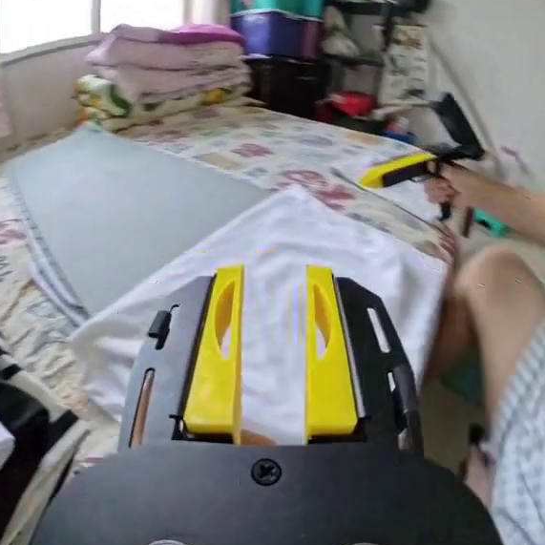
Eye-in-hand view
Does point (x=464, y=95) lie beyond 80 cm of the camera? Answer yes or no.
yes

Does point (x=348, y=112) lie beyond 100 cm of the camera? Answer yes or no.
yes

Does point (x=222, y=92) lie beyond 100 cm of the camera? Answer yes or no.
yes

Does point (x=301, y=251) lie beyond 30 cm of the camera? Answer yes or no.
yes

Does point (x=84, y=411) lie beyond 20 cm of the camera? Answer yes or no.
yes

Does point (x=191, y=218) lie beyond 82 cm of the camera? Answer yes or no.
no

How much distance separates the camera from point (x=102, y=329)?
40.7 cm

